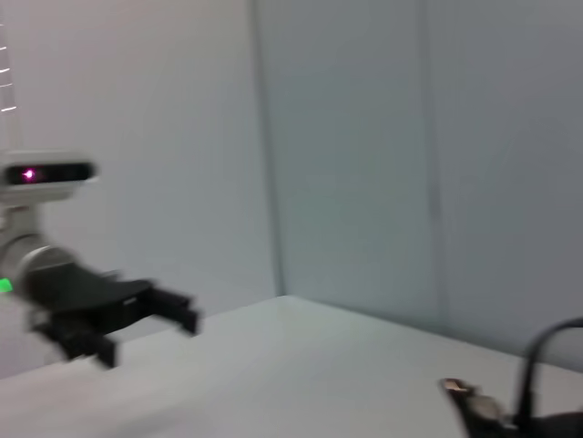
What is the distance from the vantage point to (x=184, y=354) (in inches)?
31.52

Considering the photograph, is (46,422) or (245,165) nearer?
(46,422)

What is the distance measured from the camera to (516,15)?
563 mm

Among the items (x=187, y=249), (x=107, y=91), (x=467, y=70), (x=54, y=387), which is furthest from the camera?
(x=187, y=249)

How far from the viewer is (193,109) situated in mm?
944

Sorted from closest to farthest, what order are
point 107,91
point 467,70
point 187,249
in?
point 467,70
point 107,91
point 187,249

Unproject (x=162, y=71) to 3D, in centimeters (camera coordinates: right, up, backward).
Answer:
(-22.1, 24.3, -90.9)

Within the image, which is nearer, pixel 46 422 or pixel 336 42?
pixel 46 422

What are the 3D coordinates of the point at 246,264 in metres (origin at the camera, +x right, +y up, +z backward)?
(-0.096, -0.082, -1.028)

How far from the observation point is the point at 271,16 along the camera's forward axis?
88.7cm

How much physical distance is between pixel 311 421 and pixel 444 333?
9.95 inches

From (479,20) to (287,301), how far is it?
59.0 centimetres

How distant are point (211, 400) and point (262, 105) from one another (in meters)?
0.522

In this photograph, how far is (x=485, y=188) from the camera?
632mm

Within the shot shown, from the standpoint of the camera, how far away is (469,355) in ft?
2.168

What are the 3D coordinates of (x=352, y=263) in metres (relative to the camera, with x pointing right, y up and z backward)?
(0.084, -0.065, -0.838)

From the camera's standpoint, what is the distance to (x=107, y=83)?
85.8cm

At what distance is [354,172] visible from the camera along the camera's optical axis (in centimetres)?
79.6

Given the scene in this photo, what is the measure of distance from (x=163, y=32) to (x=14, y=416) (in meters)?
0.605

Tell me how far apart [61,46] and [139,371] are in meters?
0.484

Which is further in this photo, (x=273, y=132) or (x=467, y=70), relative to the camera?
(x=273, y=132)

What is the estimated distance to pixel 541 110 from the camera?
1.845 ft

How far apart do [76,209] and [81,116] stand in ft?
0.462
